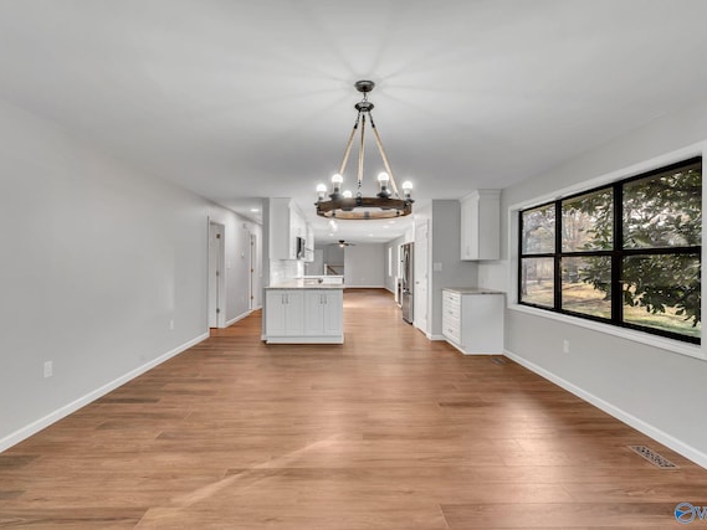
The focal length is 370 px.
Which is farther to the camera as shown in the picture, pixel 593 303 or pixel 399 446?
pixel 593 303

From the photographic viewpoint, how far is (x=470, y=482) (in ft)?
7.09

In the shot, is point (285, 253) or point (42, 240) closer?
point (42, 240)

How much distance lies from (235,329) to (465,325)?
418 cm

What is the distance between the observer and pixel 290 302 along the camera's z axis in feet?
18.8

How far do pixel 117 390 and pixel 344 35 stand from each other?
12.4ft

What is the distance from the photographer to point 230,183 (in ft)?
16.0

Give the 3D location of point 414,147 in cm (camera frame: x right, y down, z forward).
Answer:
(56, -108, 338)

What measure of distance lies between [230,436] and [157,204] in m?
3.04

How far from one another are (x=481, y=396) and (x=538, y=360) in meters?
1.22

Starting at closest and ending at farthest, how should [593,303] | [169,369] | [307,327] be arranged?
1. [593,303]
2. [169,369]
3. [307,327]

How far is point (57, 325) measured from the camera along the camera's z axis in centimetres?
294

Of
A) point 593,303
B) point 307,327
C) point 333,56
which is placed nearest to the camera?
point 333,56

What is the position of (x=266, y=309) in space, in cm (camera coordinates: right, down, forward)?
(-136, 70, 578)

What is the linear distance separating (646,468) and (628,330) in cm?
110

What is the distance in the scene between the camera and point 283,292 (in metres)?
5.71

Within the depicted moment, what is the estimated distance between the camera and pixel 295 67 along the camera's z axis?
2046 mm

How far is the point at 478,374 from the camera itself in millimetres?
4272

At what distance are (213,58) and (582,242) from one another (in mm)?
3688

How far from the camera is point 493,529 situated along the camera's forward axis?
179 centimetres

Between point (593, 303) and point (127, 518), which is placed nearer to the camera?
point (127, 518)

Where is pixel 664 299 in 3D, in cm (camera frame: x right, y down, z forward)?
(236, 26, 281)

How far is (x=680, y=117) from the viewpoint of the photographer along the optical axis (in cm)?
254
